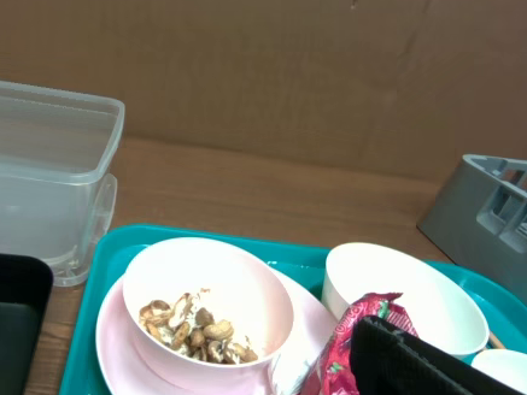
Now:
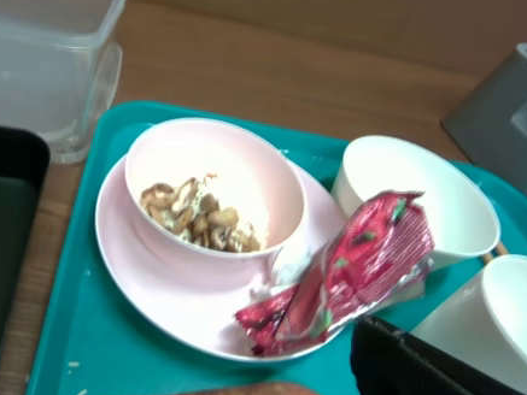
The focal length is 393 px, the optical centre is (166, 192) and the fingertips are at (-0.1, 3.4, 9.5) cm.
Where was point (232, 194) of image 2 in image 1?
[226, 308]
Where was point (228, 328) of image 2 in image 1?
out of view
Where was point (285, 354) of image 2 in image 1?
out of view
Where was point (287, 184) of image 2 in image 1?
[276, 294]
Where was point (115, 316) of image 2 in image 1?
out of view
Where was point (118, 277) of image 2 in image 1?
out of view
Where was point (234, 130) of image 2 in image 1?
[224, 245]
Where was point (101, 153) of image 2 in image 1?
[100, 274]
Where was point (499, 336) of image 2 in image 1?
out of view
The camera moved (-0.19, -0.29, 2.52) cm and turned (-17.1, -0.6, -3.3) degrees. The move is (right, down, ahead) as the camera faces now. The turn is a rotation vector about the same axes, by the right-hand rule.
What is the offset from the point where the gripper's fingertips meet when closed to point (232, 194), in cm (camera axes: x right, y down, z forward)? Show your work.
Same point in image 1: (226, 308)
Lens distortion: small
With the camera's turn undone = (226, 308) rotated by (17.1, 0.6, 3.3) degrees = (224, 191)
Parallax in x = 224 - 232 = -8 px, too small to triangulate
Estimated depth: about 30.1 cm
Right of the camera = (x - centre x) * depth / focal length = (232 - 166) * 30.1 / 393 = 5.1 cm
Down from the camera = (y - centre y) * depth / focal length = (194 - 192) * 30.1 / 393 = 0.2 cm
From the fingertips = (right, down, depth) - fingertips = (5.1, 0.2, 30.1) - (-0.1, 3.4, 9.5) = (5.2, -3.2, 20.6) cm
Would closing now pinch that exact spot? no
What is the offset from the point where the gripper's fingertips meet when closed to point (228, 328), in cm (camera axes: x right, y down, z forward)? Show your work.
Same point in image 1: out of view, so can't triangulate
Estimated depth: about 23.2 cm
Right of the camera = (x - centre x) * depth / focal length = (228 - 166) * 23.2 / 393 = 3.7 cm
Down from the camera = (y - centre y) * depth / focal length = (328 - 192) * 23.2 / 393 = 8.0 cm
From the fingertips = (right, down, depth) - fingertips = (3.7, 8.0, 23.2) - (-0.1, 3.4, 9.5) = (3.8, 4.6, 13.7) cm
Would closing now pinch that exact spot? no
